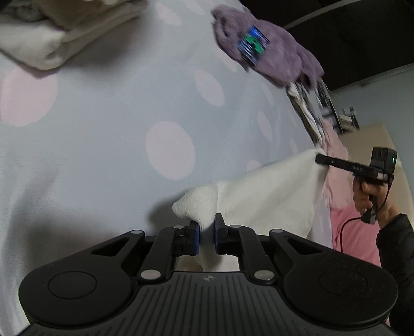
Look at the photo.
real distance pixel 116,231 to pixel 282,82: 25.6 inches
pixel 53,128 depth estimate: 5.1 inches
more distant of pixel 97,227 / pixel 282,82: pixel 282,82
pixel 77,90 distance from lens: 5.9 inches
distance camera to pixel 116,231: 6.2 inches
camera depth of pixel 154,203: 7.6 inches
